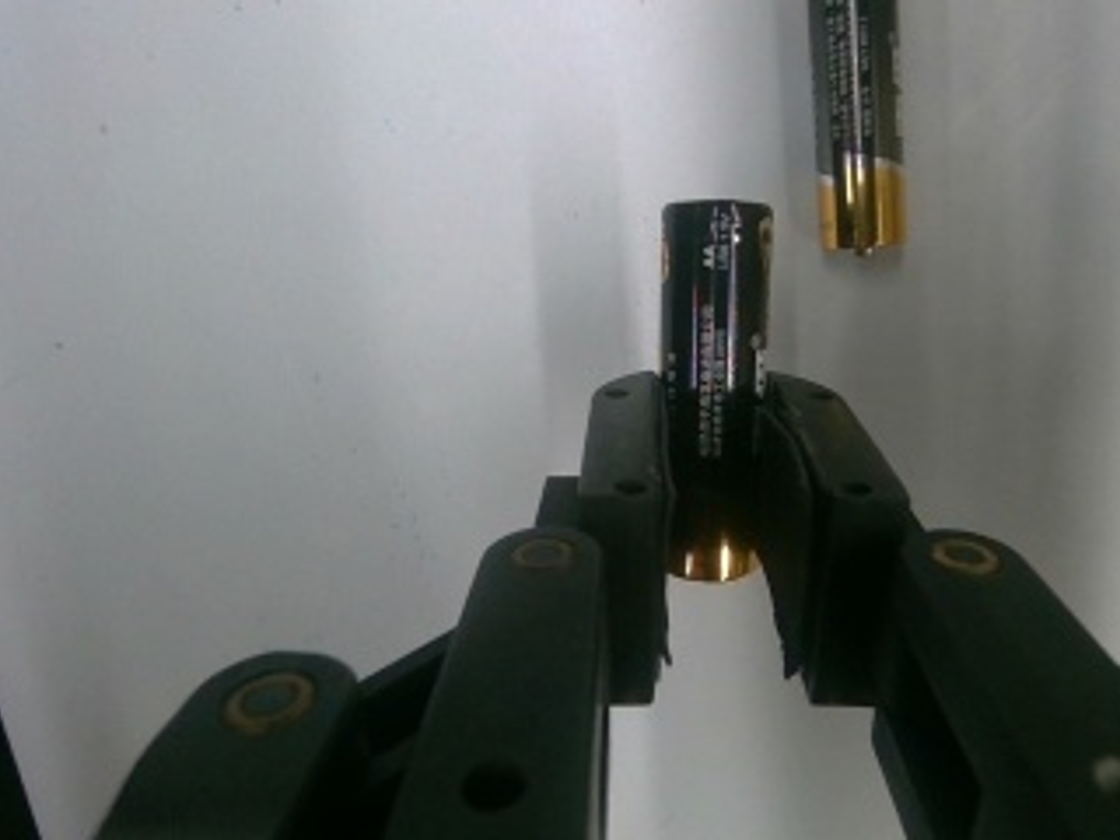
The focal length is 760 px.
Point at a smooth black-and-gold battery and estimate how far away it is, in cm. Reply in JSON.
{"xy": [855, 155], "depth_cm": 12.1}
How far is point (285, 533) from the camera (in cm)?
14.1
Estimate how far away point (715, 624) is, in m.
0.153
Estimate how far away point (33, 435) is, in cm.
13.4
